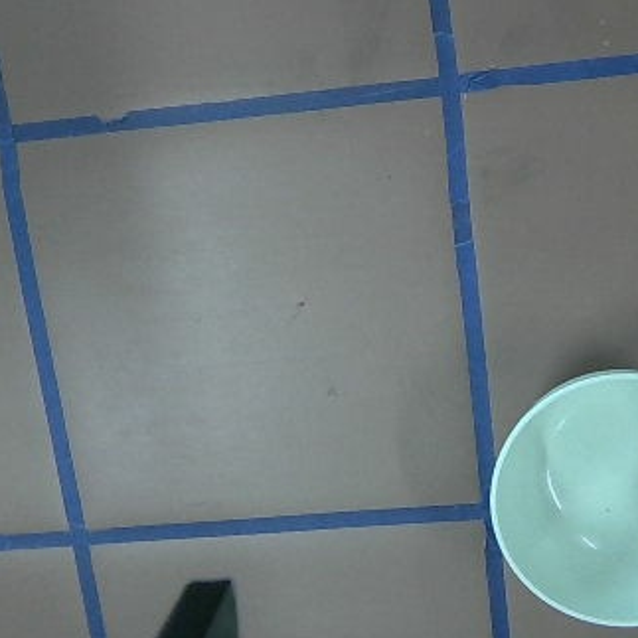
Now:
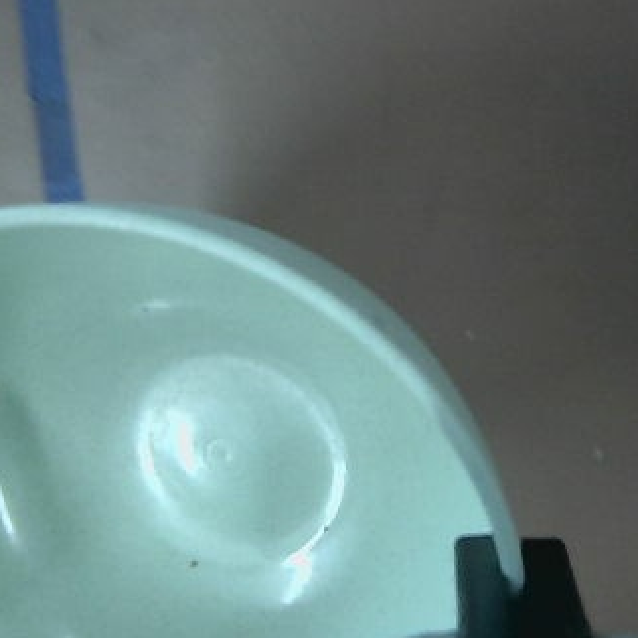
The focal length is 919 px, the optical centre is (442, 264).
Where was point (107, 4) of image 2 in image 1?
[490, 157]
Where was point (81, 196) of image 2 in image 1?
[474, 249]
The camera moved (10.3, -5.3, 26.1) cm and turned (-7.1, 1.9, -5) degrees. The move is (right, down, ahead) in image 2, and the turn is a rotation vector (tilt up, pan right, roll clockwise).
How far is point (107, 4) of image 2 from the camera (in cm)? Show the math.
In image 1: (490, 157)
Lens distortion: small
Without the rotation = (490, 157) rotated by (7.1, -1.9, 5) degrees = (475, 43)
Parallax in x = 475 - 107 = 368 px
Pixels from centre = 475 - 442 = 33 px
Depth = (focal length * move right - pixels from centre * move ahead) / parallax = (919 * 10.3 - 33 * 26.1) / 368 = (9465.7 - 861.3) / 368 = 8604.4 / 368 = 23.4 cm
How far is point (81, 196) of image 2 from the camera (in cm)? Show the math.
In image 1: (474, 249)
Lens distortion: small
Without the rotation = (474, 249) rotated by (7.1, -1.9, 5) degrees = (450, 136)
Parallax in x = 450 - 81 = 369 px
Pixels from centre = 450 - 442 = 8 px
Depth = (focal length * move right - pixels from centre * move ahead) / parallax = (919 * 10.3 - 8 * 26.1) / 369 = (9465.7 - 208.8) / 369 = 9256.9 / 369 = 25.1 cm
